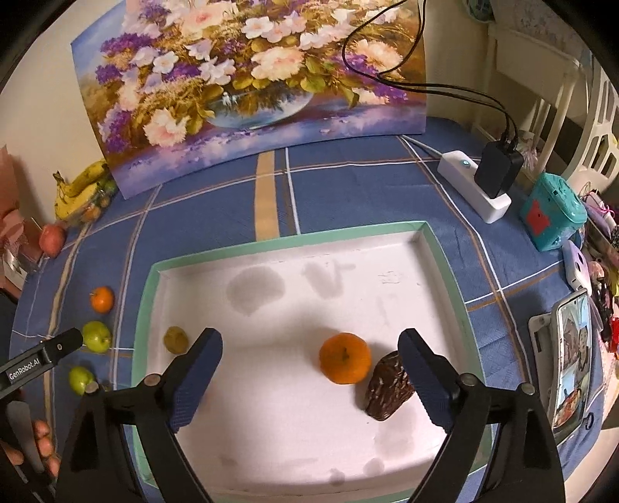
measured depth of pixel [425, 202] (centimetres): 26.2
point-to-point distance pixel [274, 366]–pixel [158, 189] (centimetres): 36.5
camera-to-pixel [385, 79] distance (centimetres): 27.6
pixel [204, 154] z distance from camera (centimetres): 33.9
